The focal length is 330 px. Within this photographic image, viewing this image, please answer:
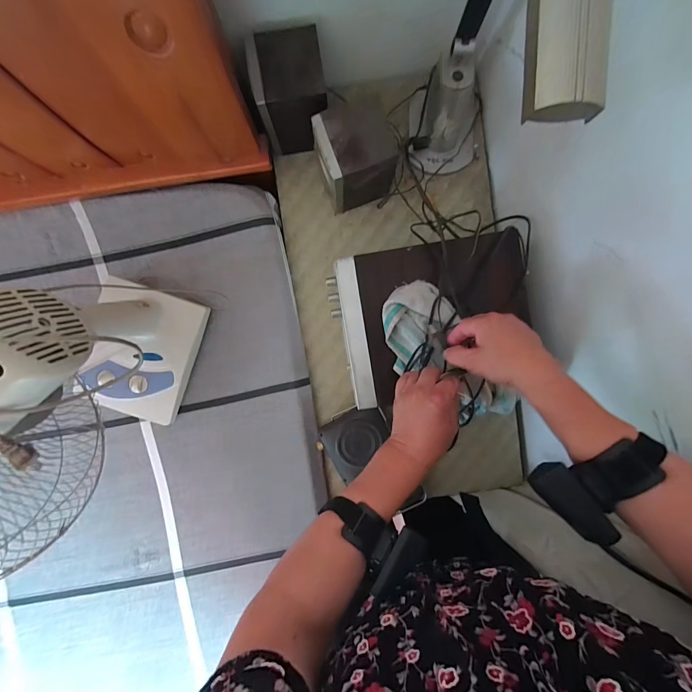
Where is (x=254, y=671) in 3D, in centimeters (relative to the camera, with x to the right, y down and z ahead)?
(-5.9, 21.2, 21.2)

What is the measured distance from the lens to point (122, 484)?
0.584 metres

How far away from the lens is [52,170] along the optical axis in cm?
50.6

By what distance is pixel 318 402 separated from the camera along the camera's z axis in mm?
626

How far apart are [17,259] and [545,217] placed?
2.886 ft

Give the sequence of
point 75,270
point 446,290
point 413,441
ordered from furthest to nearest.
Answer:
point 75,270
point 446,290
point 413,441

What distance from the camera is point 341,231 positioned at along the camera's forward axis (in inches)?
24.23

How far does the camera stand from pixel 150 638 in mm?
600

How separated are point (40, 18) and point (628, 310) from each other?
67.6 cm

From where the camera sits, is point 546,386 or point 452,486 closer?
point 546,386

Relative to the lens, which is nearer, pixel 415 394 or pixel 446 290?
pixel 415 394

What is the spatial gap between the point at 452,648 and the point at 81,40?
606mm

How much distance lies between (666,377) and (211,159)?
672mm

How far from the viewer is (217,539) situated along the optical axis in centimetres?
60.1

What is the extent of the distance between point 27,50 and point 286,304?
1.321ft

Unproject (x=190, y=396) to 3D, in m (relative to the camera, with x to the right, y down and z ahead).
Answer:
(-0.280, 0.092, 0.586)

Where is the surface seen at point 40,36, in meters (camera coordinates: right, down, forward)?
(-0.303, -0.307, 0.324)

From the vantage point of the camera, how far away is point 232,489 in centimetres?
60.4

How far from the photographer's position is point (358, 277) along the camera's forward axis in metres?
0.473

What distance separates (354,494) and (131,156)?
59.3 cm

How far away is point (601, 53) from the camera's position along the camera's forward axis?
0.769 ft

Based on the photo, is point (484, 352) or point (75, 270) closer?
point (484, 352)

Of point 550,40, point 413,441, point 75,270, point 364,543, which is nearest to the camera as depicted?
point 550,40
